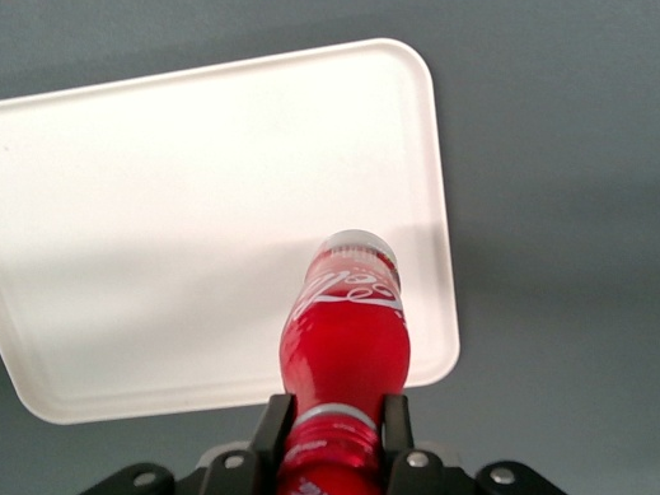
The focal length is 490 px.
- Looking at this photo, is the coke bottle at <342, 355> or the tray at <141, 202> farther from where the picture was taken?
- the tray
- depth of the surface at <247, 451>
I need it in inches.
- 4.6 in
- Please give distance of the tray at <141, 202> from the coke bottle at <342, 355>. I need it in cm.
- 27.6 cm
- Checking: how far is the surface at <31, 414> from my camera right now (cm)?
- 45.3 cm
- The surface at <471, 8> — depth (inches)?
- 12.9 in
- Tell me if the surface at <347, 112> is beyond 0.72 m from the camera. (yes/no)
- no
